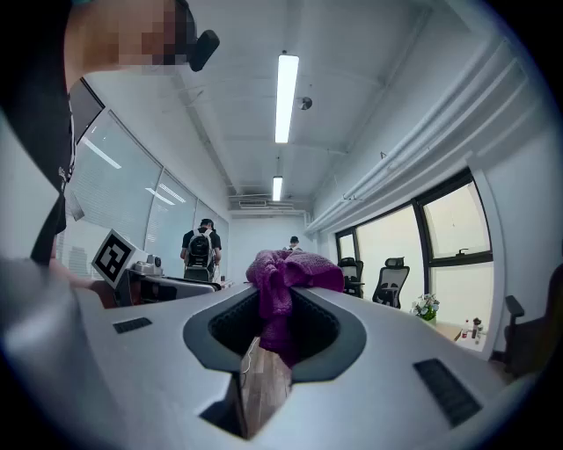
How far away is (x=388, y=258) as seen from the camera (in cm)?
170.3

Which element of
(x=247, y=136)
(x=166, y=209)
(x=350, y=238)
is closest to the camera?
(x=166, y=209)

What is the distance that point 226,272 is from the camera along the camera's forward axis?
4.228m

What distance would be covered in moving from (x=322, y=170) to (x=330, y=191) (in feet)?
1.924

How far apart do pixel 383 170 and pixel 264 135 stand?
2.173 m

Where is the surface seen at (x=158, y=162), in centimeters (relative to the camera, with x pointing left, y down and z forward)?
(166.0, -82.3, 139.9)

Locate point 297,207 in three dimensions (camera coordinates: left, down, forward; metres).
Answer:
(-0.740, -0.478, 4.805)

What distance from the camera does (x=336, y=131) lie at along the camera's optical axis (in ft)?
6.775

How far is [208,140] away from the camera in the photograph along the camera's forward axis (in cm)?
240.8

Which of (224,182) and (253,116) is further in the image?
(224,182)

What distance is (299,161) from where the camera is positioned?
299.5 centimetres

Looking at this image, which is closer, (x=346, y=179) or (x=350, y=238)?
(x=346, y=179)

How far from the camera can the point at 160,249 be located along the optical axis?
1530 mm

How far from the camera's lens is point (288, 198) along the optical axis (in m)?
4.460

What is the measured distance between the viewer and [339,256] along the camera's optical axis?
11.812 feet

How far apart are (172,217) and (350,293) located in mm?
3301

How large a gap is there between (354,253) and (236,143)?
3.644 meters

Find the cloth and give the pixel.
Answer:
(288, 274)
